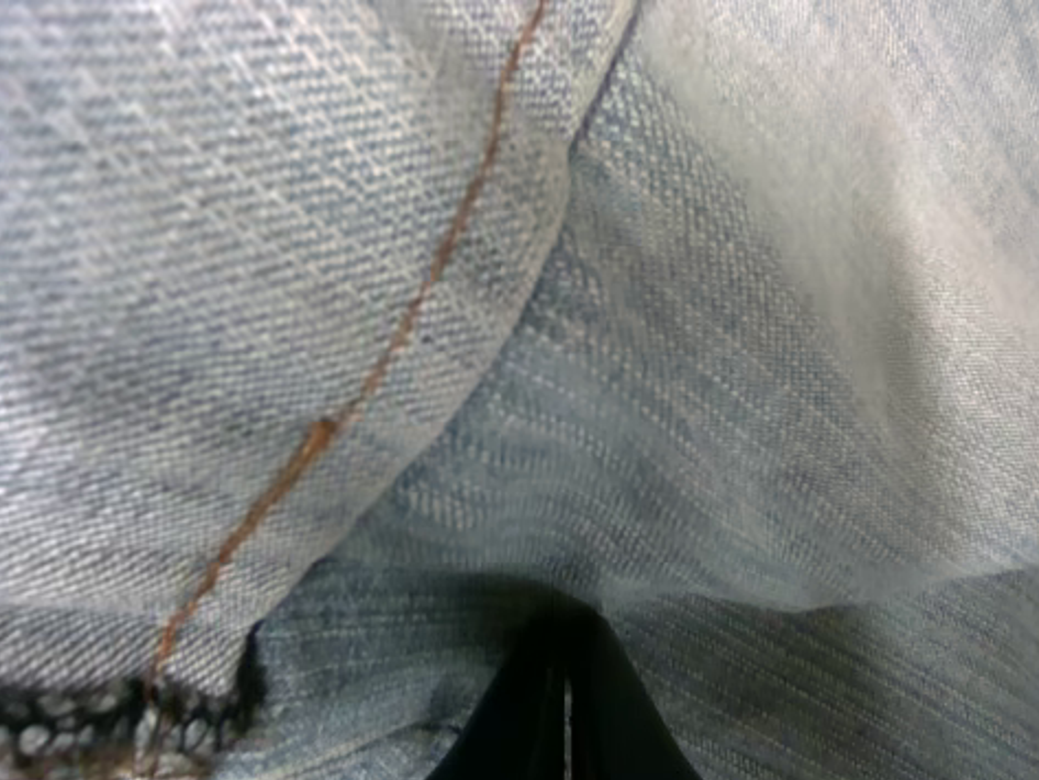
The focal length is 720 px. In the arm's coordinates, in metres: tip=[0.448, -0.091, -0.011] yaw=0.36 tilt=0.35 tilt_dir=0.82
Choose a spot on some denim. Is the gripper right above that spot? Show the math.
Denim: at (827, 394)
Going straight down, the gripper lands at: (554, 627)
Offset right in the picture: about 0.041 m
Offset up in the picture: about 0.032 m
Picture right, in the arm's axes = (cos(yaw), sin(yaw)) = (cos(0.36), sin(0.36)) = (0.936, 0.352)
Picture up, in the arm's axes = (-sin(yaw), cos(yaw)) = (-0.352, 0.936)
Move = offset right * picture right + offset up * picture up = 0.041 * (0.936, 0.352) + 0.032 * (-0.352, 0.936) = (0.027, 0.044) m
New position = tip + move = (0.448, -0.091) + (0.027, 0.044) = (0.475, -0.047) m
Length of the move = sqrt(0.027^2 + 0.044^2) = 0.052 m
Lined up (within 0.02 m)? 0.052 >= 0.02, so no
